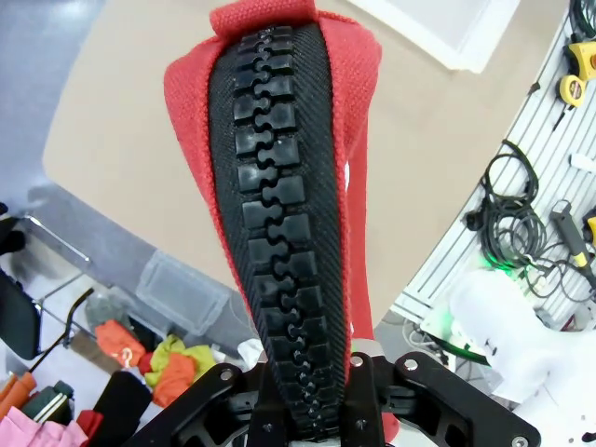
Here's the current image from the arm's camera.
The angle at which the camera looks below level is 72 degrees.
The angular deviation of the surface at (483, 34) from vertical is 5 degrees.
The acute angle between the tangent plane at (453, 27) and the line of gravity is 89 degrees.
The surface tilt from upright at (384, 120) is 90 degrees.
